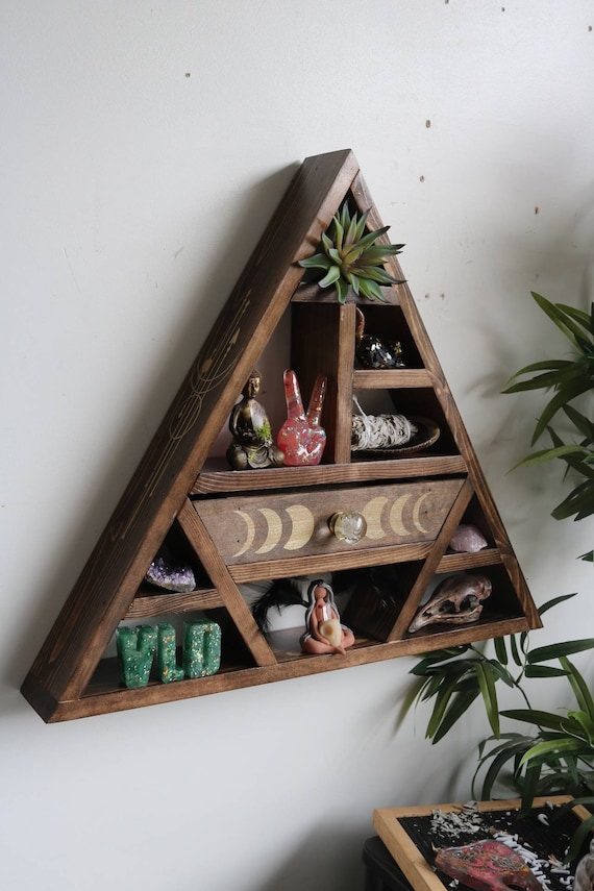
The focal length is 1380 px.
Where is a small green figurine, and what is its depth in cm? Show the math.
Location: (252, 431)
Edge pixels: (254, 368), (254, 468)
Size in pixels = 468 - 368 = 100 px
True size ≈ 8.2 cm
Depth = focal length × true size / size in pixels = 1380 × 8.2 / 100 = 113.2 cm
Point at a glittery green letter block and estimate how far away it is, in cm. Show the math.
Location: (135, 653)
Edge pixels: (133, 686), (138, 625)
Size in pixels = √((138 - 133)² + (686 - 625)²) = 61 px
True size ≈ 4.9 cm
Depth = focal length × true size / size in pixels = 1380 × 4.9 / 61 = 110.9 cm
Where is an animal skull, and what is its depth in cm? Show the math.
Location: (453, 601)
Edge pixels: (409, 627), (490, 580)
Size in pixels = √((490 - 409)² + (627 - 580)²) = 94 px
True size ≈ 8.8 cm
Depth = focal length × true size / size in pixels = 1380 × 8.8 / 94 = 129.2 cm
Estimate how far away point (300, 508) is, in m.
1.163
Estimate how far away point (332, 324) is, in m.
1.162
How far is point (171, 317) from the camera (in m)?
1.160
